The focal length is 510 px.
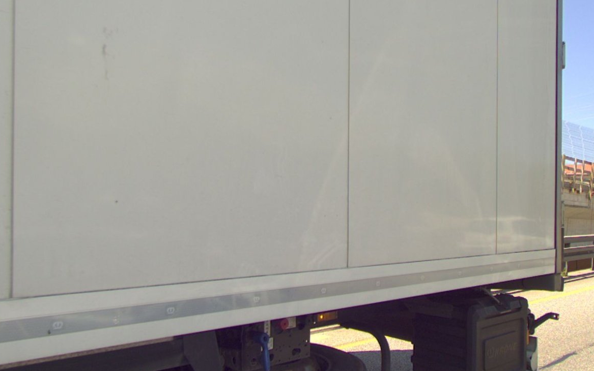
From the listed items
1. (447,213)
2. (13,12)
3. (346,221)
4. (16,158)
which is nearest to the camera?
(13,12)

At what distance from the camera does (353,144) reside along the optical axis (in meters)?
1.82

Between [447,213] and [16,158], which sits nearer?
[16,158]

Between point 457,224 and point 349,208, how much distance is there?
1.03 m

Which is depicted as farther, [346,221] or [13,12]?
[346,221]

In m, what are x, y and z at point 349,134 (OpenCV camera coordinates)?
(0.19, -0.17, 1.80)

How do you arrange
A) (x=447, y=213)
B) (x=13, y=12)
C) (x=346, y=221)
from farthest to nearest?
(x=447, y=213) > (x=346, y=221) > (x=13, y=12)

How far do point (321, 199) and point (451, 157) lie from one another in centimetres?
111

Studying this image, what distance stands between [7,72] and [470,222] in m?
2.20

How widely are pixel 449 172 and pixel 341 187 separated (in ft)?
3.17

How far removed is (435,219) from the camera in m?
2.47

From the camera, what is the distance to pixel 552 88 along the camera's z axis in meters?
3.30

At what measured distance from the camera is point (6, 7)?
1.29m

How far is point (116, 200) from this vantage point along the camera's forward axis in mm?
1469

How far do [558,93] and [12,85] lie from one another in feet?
10.7

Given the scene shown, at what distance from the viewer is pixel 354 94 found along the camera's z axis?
5.90 ft

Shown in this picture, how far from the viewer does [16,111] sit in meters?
1.22

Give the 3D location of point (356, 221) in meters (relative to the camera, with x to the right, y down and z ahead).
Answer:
(0.25, 0.15, 2.10)

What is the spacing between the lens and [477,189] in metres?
2.72

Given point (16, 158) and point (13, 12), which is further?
point (16, 158)

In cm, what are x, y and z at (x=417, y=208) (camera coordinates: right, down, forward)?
(54, 10, 225)

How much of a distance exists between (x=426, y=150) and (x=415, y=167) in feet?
0.39

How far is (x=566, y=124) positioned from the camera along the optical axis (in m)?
3.39
